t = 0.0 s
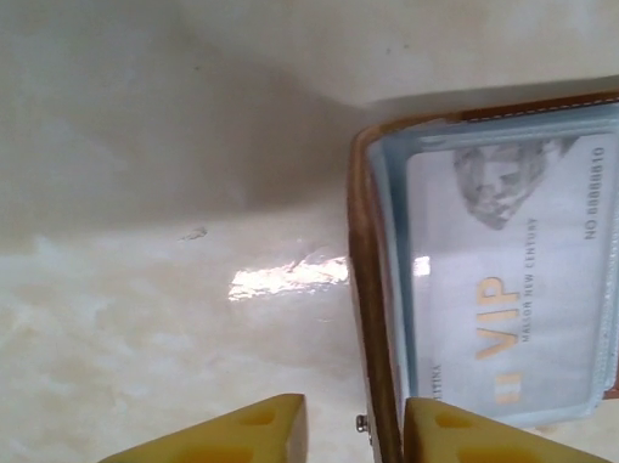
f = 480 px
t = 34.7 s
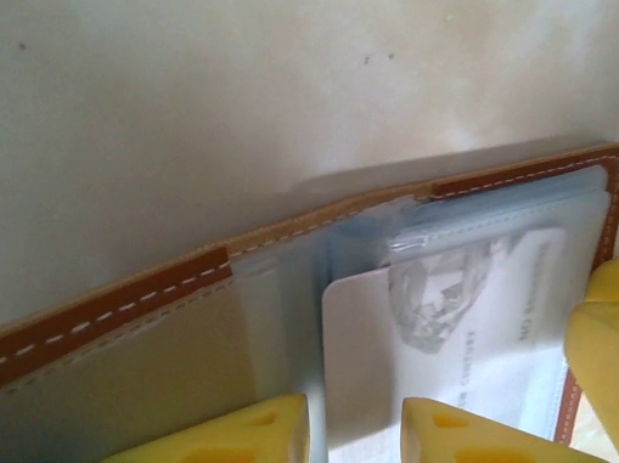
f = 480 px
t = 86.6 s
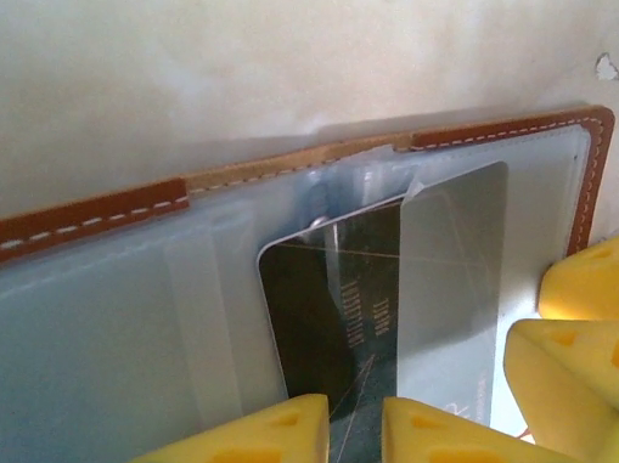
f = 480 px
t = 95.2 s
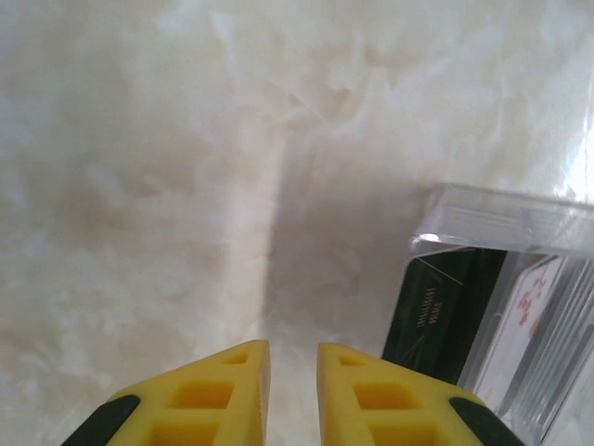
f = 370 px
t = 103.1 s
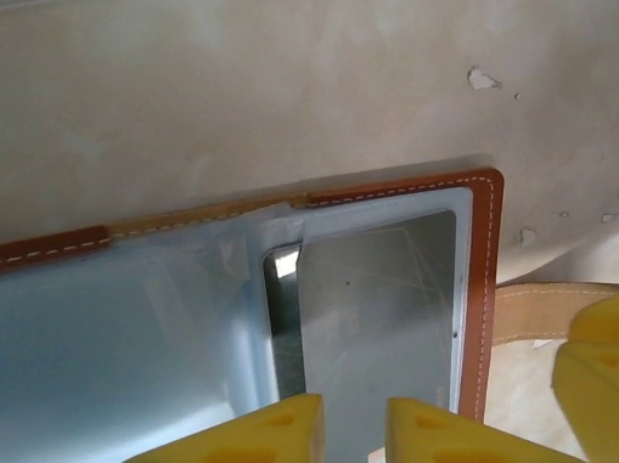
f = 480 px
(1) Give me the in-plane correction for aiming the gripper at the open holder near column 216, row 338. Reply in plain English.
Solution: Needs 32 millimetres left and 6 millimetres up to point at the open holder near column 216, row 338.
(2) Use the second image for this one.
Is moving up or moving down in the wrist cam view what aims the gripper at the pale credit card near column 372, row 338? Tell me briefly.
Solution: In the picture, up.
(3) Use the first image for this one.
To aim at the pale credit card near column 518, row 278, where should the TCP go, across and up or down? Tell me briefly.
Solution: 45 millimetres right and 5 millimetres up in the gripper's frame.
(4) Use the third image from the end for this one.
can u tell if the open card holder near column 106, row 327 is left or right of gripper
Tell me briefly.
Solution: My answer: left.
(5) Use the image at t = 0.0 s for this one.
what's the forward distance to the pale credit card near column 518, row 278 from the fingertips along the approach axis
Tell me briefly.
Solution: Roughly 46 millimetres.
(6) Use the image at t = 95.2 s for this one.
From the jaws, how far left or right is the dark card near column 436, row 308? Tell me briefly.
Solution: 46 millimetres right, roughly.
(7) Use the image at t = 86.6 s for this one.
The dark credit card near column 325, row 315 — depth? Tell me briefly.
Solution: Somewhere near 92 millimetres.
